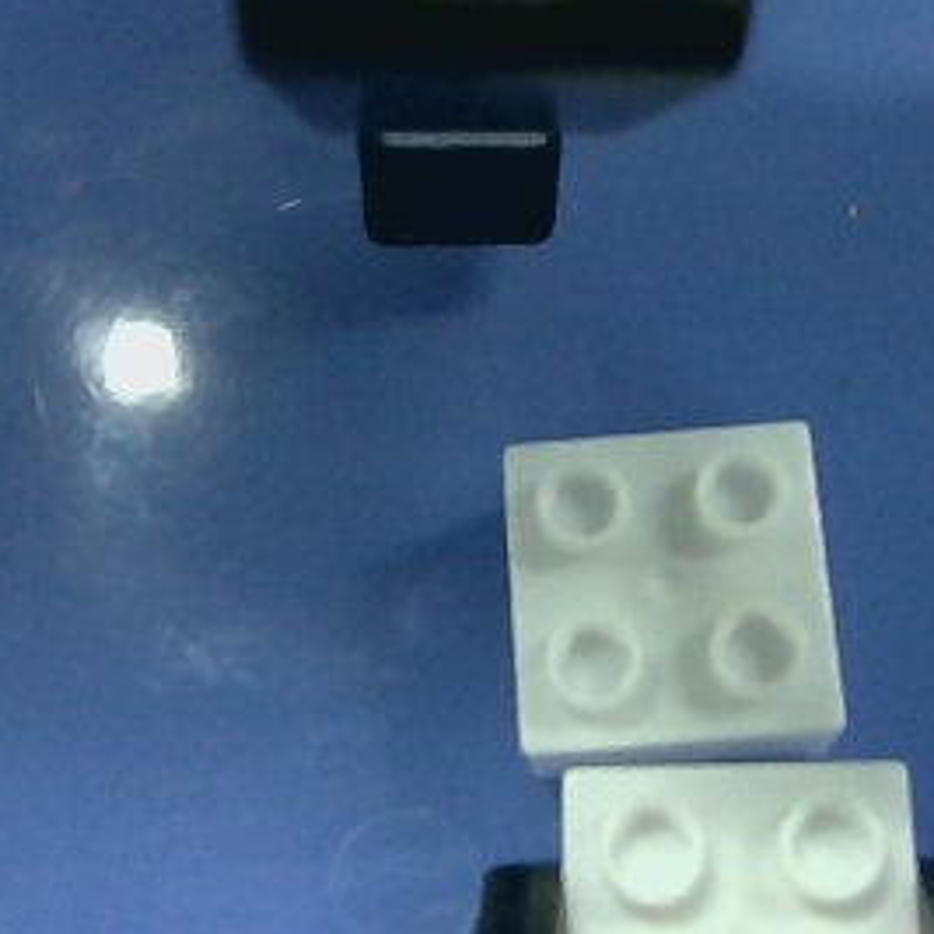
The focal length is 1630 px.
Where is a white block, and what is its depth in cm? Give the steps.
Position in the image: (666, 554)
Edges: (514, 608), (828, 586)
Span in the image = sqrt((828 - 514)**2 + (608 - 586)**2) = 315 px
Physical span ~ 3.1 cm
Depth = focal length * physical span / span in the image = 1630 * 3.1 / 315 = 16.0 cm
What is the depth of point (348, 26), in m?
0.085
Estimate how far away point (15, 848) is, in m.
0.175
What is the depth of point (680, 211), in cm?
19.8
